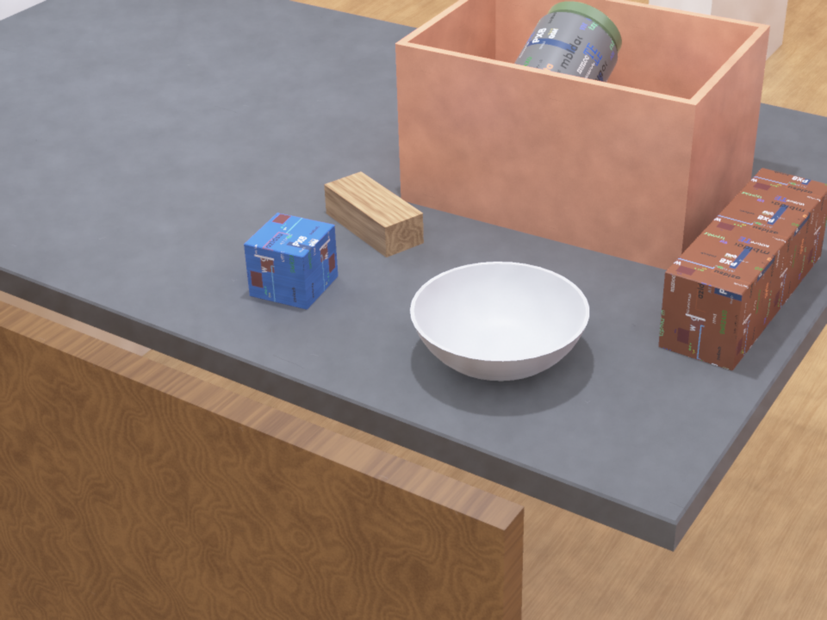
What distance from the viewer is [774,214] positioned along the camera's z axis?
3.896 feet

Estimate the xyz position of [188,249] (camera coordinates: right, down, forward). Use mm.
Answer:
(-218, -59, 1315)

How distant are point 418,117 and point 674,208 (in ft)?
0.879

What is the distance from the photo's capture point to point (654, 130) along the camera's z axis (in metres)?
1.194

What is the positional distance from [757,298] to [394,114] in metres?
0.568

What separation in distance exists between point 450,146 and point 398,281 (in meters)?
0.154

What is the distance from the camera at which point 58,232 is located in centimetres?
135.0

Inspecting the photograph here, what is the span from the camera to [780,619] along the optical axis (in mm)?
1762

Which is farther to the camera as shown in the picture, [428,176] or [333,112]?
[333,112]

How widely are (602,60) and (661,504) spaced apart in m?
0.485

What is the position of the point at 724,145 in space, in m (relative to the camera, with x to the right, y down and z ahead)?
(0.291, -0.155, 1.272)

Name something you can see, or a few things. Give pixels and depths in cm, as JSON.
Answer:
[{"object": "block", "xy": [374, 213], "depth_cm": 129.6}]

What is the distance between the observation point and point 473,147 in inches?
51.36

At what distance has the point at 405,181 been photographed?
1369mm

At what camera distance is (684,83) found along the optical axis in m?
1.370

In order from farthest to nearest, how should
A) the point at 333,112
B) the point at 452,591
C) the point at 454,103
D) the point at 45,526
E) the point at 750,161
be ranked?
the point at 333,112 → the point at 750,161 → the point at 454,103 → the point at 45,526 → the point at 452,591

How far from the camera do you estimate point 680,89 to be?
1376 mm

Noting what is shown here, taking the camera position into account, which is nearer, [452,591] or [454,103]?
[452,591]
